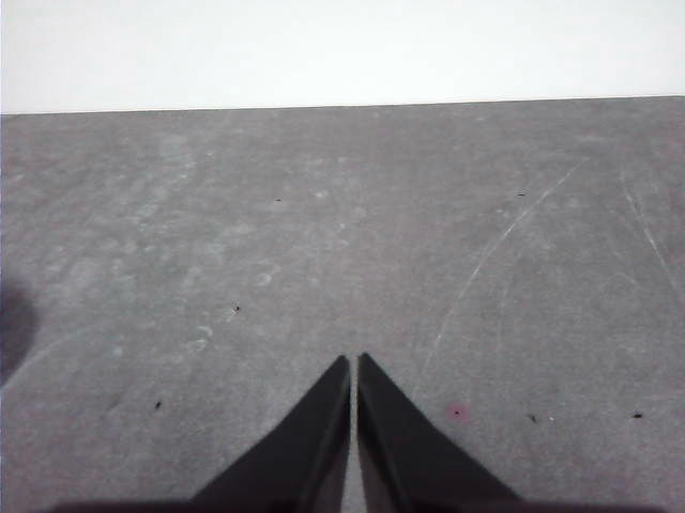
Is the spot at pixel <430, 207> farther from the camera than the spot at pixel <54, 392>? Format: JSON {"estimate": true}
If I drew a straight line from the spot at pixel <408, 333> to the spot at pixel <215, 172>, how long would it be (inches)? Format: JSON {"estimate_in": 12.3}
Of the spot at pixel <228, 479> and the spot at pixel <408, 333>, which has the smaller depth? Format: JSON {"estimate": "spot at pixel <228, 479>"}
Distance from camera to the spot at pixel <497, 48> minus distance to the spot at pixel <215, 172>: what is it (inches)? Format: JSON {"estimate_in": 4.5}
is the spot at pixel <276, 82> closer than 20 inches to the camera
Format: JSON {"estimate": false}
